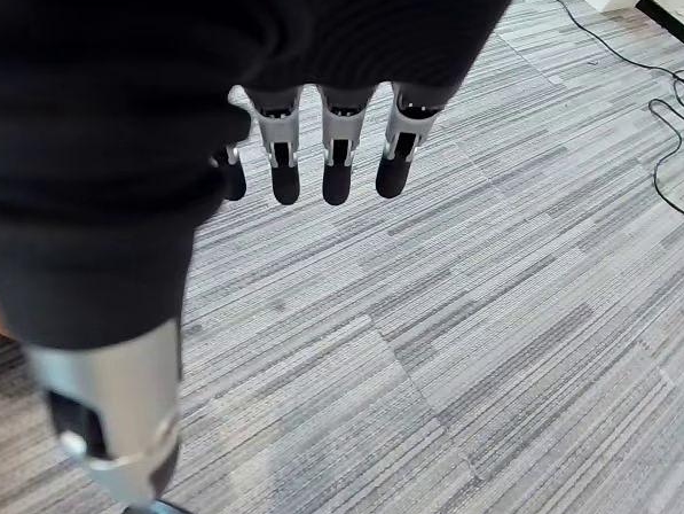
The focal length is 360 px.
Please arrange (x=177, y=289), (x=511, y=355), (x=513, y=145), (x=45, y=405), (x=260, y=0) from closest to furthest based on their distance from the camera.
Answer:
1. (x=260, y=0)
2. (x=177, y=289)
3. (x=45, y=405)
4. (x=511, y=355)
5. (x=513, y=145)

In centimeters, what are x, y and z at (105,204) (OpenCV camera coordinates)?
(-4.3, -1.0, 6.5)

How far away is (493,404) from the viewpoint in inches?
21.94

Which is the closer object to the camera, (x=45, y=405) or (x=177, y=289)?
(x=177, y=289)

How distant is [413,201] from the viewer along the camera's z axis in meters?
0.750

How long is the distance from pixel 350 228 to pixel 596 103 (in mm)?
853

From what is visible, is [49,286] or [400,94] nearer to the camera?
[49,286]

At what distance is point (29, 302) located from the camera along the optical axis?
0.073m

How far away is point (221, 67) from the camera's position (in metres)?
0.065

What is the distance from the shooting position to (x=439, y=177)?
0.800 m

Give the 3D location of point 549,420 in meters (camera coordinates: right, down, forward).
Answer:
(0.322, 0.255, 0.561)

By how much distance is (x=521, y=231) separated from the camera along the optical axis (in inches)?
30.38

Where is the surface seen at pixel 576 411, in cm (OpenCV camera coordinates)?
(37.4, 24.7, 57.7)

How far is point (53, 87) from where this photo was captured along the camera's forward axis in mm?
53

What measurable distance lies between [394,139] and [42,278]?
12.2cm

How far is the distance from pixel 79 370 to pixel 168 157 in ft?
0.184

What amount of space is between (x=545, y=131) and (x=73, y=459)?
3.729 ft

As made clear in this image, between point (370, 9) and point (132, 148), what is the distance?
0.177 feet

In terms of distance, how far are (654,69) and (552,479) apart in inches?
51.93

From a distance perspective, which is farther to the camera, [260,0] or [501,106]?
[501,106]

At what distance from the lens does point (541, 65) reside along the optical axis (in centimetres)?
106.3

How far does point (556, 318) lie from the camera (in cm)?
67.0

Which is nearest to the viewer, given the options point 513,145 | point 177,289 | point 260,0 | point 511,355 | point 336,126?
point 260,0
